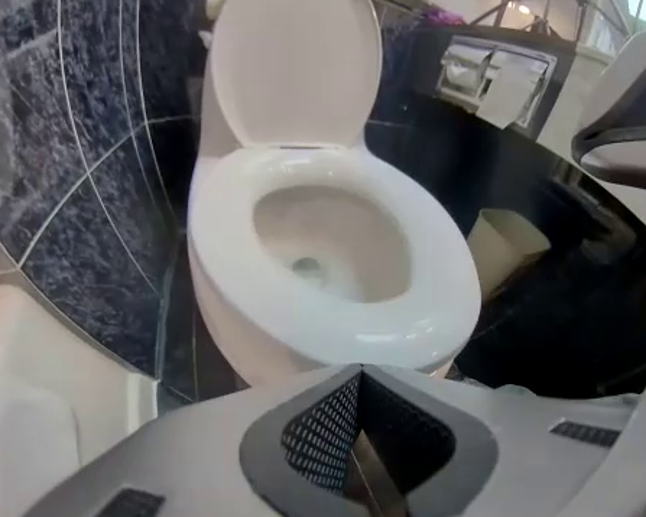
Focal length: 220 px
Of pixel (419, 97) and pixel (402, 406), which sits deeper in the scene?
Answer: pixel (419, 97)
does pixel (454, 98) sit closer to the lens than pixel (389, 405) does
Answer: No.
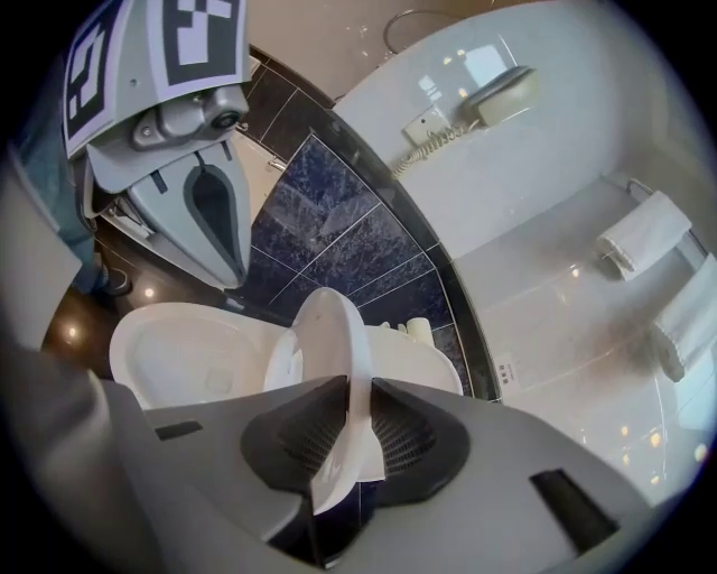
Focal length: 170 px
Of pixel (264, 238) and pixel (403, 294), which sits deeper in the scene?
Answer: pixel (403, 294)
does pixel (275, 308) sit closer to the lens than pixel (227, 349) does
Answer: No.
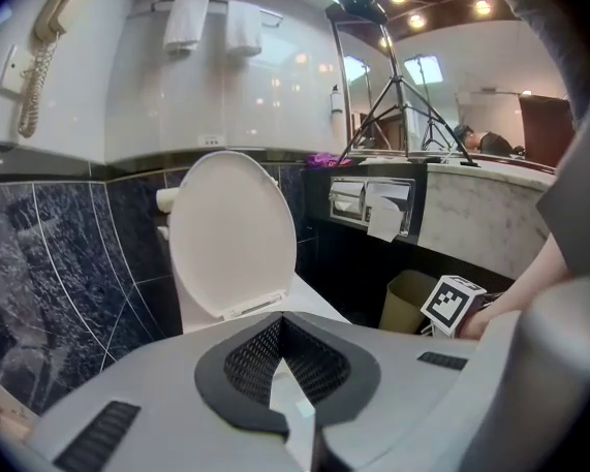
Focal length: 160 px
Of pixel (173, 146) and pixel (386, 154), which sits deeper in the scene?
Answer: pixel (386, 154)
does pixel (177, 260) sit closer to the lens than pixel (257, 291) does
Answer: Yes.
